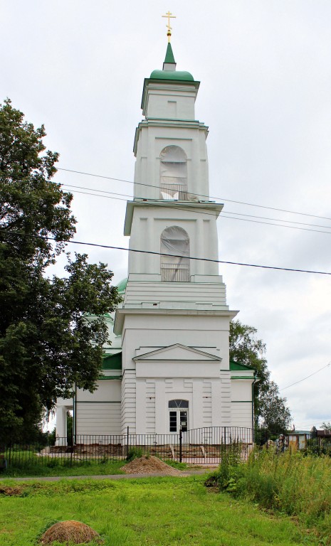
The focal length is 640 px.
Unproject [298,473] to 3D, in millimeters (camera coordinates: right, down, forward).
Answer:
(2678, 4032, 12805)

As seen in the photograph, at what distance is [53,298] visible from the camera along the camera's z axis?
934 inches

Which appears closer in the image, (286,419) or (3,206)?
(3,206)

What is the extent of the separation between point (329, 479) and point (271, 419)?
173ft

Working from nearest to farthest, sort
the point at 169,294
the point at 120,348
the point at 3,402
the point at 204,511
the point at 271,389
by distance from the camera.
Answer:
the point at 204,511 → the point at 3,402 → the point at 169,294 → the point at 120,348 → the point at 271,389

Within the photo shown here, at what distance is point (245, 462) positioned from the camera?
1549cm

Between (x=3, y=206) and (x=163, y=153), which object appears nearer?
(x=3, y=206)

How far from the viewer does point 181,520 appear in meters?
11.2

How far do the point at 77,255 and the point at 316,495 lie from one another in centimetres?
1609

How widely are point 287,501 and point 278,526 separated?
1.50 meters

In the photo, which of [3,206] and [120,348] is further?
[120,348]

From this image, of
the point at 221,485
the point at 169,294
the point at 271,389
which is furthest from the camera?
the point at 271,389

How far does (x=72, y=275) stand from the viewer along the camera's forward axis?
25078mm

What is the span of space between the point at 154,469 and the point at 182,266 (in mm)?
16944

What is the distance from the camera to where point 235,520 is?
436 inches

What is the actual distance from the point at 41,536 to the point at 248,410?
29.1m

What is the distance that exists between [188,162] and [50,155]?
45.8 feet

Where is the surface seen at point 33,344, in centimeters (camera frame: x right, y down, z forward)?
(-478, 260, 2309)

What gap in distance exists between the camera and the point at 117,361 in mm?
37844

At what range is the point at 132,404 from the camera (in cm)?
3259

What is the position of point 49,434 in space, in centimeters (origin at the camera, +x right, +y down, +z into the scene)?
(-1038, 1443, 5694)

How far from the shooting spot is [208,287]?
35.0 meters

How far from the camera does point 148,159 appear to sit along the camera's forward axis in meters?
37.5
